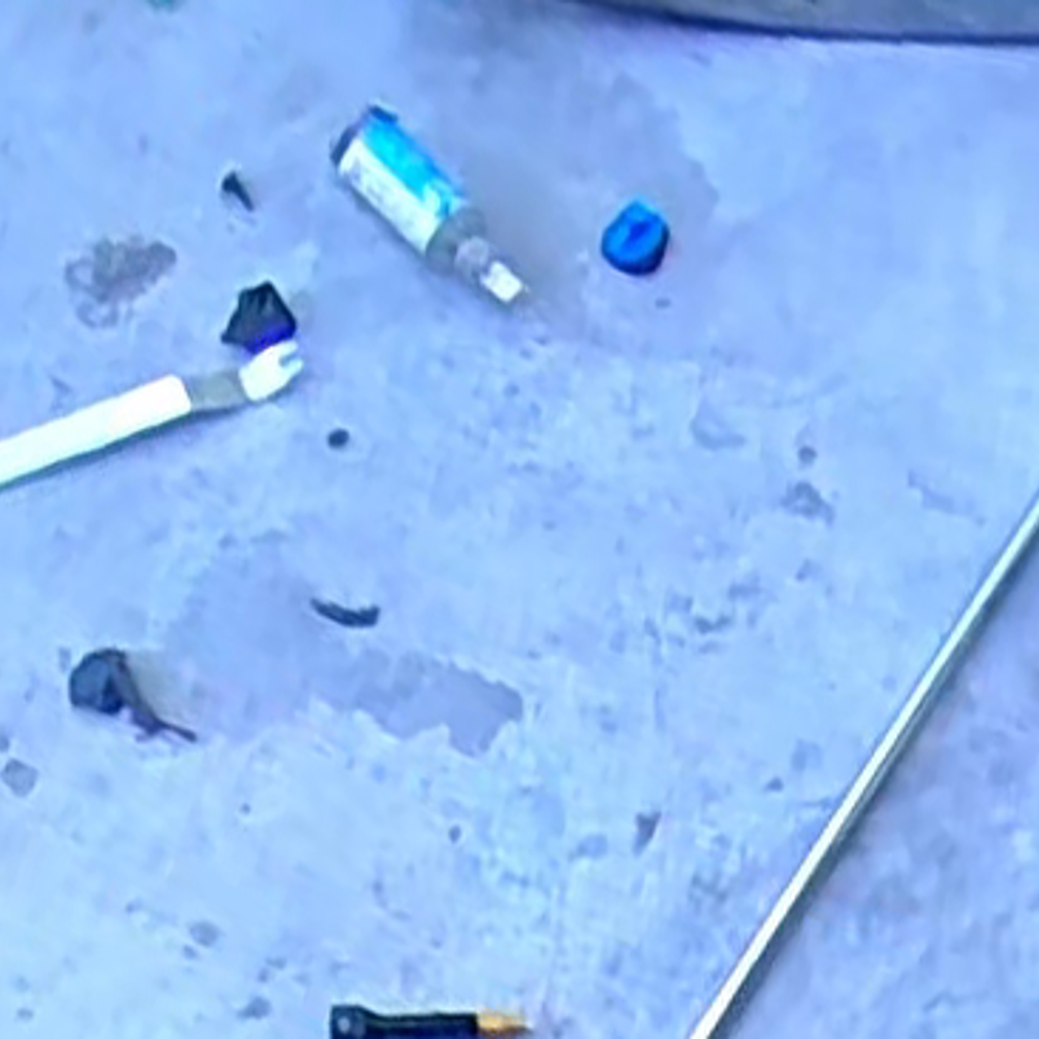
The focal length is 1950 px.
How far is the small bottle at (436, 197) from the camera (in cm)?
105.4
